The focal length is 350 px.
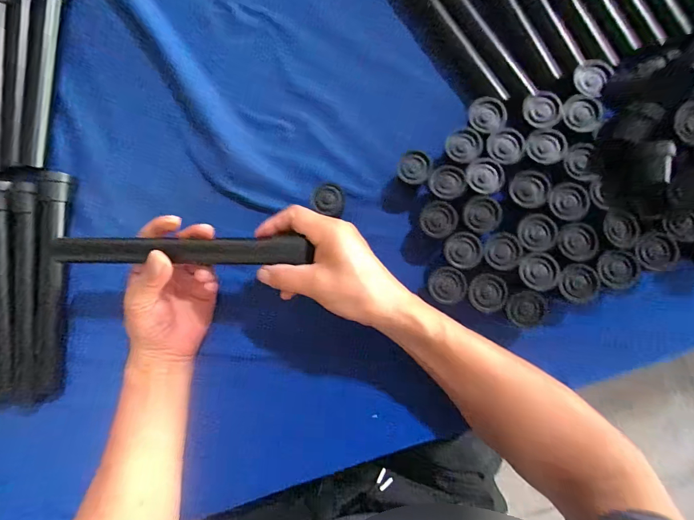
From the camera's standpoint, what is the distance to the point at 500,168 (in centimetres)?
33.7

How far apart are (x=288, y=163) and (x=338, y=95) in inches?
3.89

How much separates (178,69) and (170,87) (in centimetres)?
2.3

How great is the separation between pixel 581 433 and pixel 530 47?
36.6 cm

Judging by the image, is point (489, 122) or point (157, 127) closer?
point (489, 122)

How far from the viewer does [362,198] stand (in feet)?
1.265

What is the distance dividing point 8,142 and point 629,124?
66.6 cm

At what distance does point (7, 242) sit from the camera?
0.401 metres

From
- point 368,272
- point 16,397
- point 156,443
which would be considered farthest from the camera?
point 16,397

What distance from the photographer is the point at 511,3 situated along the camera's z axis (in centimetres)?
36.8

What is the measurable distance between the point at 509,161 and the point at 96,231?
18.10 inches

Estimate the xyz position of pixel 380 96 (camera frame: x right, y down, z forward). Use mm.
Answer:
(39, -188, 402)

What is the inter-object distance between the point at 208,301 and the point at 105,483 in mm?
179

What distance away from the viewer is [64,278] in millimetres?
402

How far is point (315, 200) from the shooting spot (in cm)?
36.2

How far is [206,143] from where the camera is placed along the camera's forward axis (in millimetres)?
408

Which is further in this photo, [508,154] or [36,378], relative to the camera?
[36,378]

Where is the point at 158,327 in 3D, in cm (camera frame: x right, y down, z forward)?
(-17.8, 6.4, 33.3)

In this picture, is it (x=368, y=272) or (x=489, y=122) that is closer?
(x=368, y=272)

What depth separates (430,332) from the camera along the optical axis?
0.291 meters

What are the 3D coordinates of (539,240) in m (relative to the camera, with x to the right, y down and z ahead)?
(0.178, -0.018, 0.325)

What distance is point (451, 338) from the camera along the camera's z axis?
0.296 m

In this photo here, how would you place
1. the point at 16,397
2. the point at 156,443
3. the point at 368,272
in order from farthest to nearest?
1. the point at 16,397
2. the point at 156,443
3. the point at 368,272
